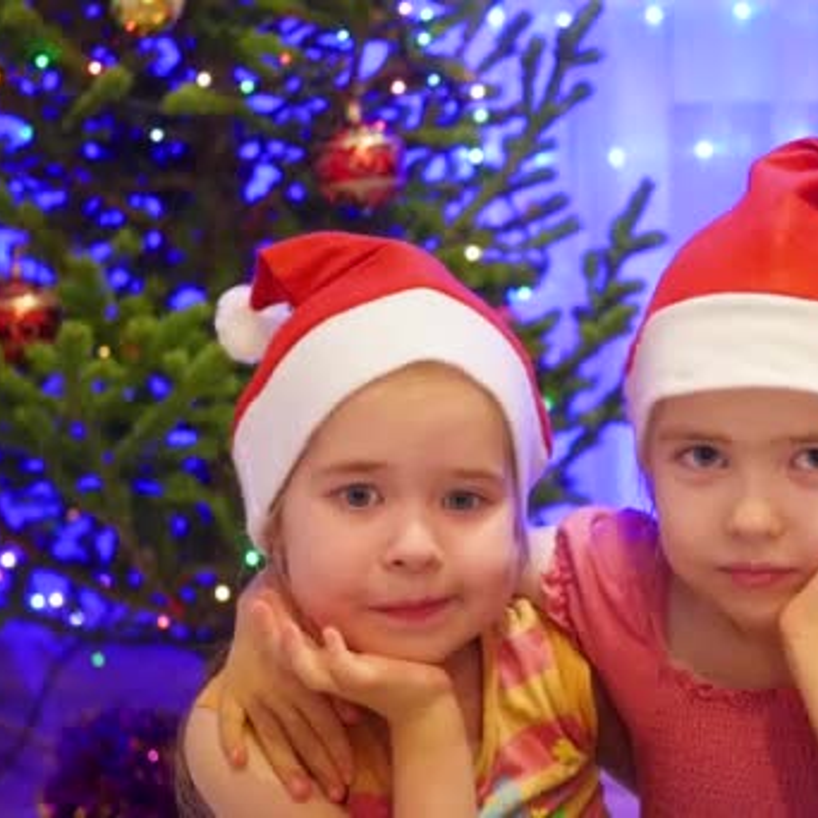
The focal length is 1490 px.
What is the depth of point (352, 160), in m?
2.122
